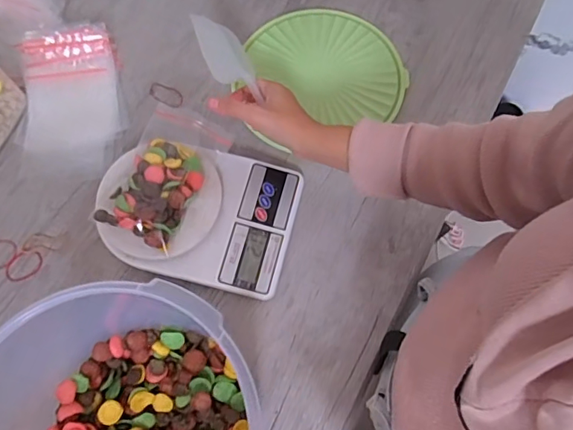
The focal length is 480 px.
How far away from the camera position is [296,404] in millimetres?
484

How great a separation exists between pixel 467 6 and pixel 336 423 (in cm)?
55.1

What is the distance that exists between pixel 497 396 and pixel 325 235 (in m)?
0.318

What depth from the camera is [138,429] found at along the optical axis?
1.424 feet

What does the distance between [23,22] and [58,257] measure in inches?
12.54

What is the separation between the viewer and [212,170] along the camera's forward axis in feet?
1.744

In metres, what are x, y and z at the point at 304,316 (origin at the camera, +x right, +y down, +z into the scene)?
(0.020, 0.108, 0.514)

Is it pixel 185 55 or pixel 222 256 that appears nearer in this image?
pixel 222 256

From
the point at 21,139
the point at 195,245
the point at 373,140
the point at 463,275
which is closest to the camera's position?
the point at 463,275

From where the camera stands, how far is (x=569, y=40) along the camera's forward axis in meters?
1.057

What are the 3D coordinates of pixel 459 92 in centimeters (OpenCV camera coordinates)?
(22.1, -15.6, 60.7)

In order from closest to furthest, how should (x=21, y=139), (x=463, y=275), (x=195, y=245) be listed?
(x=463, y=275) < (x=195, y=245) < (x=21, y=139)

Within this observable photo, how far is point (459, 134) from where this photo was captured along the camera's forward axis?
419 mm

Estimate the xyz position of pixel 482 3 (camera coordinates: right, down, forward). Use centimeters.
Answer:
(26.6, -28.6, 64.6)

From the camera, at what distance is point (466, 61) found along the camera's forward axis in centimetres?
62.2

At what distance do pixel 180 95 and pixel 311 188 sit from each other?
210 millimetres

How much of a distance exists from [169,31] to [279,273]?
36.1 cm

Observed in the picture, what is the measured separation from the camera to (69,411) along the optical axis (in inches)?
16.55

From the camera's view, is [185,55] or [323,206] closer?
[323,206]

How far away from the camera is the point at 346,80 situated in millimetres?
593

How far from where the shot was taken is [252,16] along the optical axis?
65.7 centimetres

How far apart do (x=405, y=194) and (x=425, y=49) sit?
28.0cm

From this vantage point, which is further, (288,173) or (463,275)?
(288,173)
